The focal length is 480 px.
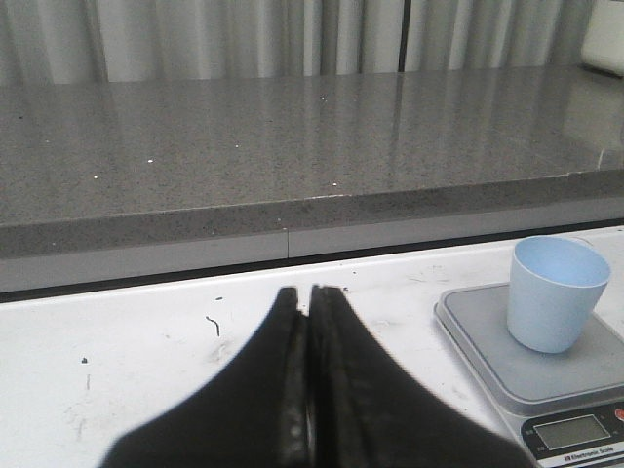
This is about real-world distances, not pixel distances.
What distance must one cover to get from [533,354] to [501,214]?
0.26 meters

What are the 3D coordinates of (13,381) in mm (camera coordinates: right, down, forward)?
(-273, 154, 439)

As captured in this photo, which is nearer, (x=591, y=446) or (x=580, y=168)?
(x=591, y=446)

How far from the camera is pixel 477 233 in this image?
65.4cm

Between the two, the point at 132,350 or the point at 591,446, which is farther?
the point at 132,350

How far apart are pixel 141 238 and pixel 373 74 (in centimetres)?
79.3

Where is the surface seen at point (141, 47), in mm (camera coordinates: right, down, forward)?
(-378, -365, 1066)

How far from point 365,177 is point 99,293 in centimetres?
34.7

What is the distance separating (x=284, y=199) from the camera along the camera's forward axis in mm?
558

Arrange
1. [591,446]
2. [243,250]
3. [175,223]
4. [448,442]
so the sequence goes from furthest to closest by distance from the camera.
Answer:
[243,250] > [175,223] > [591,446] > [448,442]

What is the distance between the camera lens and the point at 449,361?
46.3cm

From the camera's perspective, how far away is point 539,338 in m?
0.41

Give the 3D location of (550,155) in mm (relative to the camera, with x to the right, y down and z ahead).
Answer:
(339, -81, 687)

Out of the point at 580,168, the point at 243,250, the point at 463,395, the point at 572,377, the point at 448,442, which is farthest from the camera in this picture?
the point at 580,168

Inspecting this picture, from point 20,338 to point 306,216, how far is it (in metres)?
0.32

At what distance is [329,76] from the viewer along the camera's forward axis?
1.13 meters

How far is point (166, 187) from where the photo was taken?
58.5 cm

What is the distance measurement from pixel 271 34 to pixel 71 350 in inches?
32.71

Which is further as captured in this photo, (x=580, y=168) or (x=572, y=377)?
(x=580, y=168)

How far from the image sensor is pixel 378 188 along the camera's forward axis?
0.59 metres

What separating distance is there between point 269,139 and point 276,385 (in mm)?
680

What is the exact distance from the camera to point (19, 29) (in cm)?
100.8

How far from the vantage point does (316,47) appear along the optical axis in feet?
3.70
